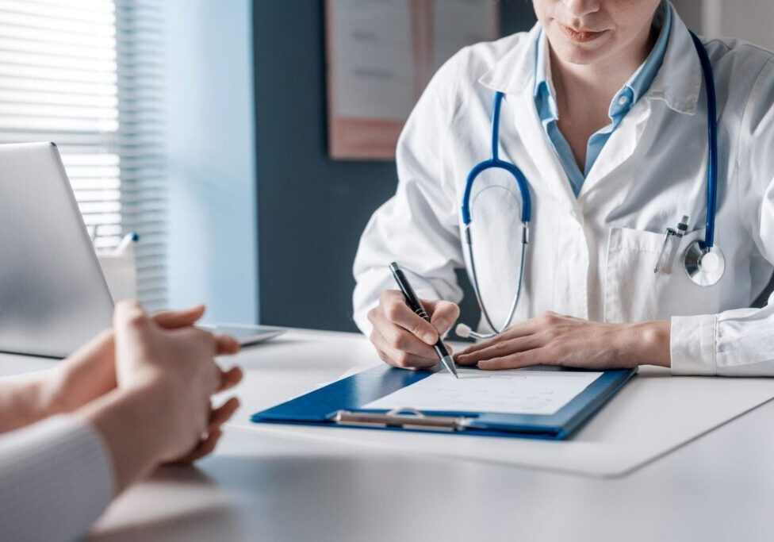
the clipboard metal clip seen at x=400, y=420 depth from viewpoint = 1.18 meters
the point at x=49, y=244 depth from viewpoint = 1.45 meters
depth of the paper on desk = 1.28 meters
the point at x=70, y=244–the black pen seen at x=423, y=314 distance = 0.36 meters
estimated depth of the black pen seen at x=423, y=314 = 1.45 meters
